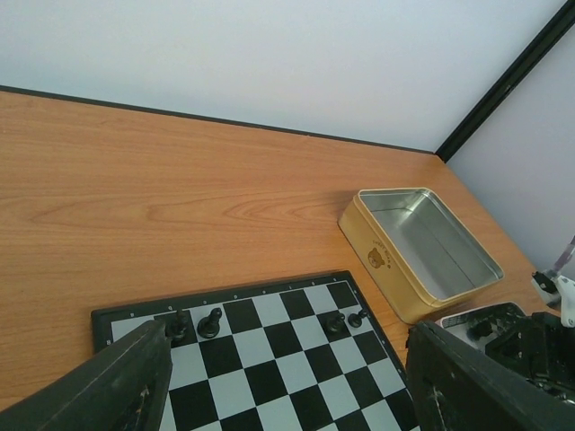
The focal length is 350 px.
the board near (274, 372) side relative to gripper (left/right): left
forward gap from fingertips along the gripper's axis to the board near (274, 372): 15.0 cm
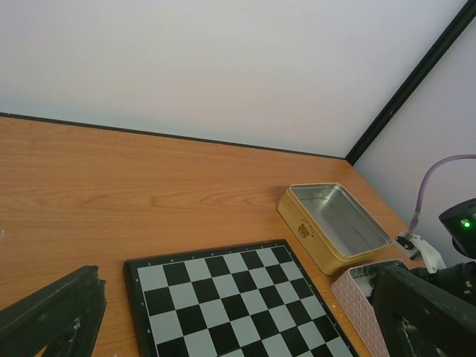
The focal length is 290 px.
forward gap from fingertips along the gripper's axis to the board near (239, 301): 21.5 cm
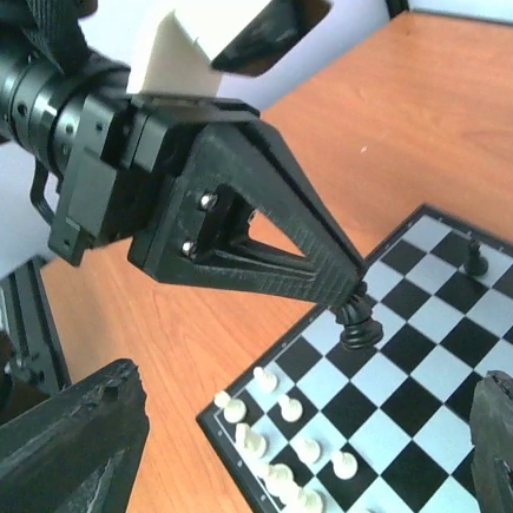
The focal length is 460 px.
forward gap from fingertips along the gripper's axis to the board near (392, 403): 16.3 cm
